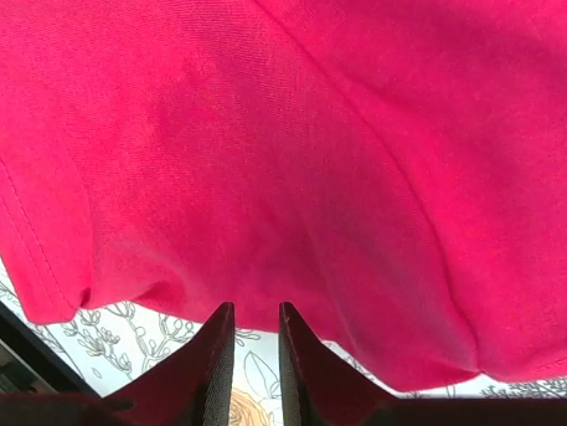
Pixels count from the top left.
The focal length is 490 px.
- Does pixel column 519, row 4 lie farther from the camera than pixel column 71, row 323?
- No.
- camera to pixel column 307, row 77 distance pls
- 4.7 inches.
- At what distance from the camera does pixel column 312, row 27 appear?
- 4.5 inches.
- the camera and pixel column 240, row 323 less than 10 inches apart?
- Yes.
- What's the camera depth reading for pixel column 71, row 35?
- 5.3 inches.
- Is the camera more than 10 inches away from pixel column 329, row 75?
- No.
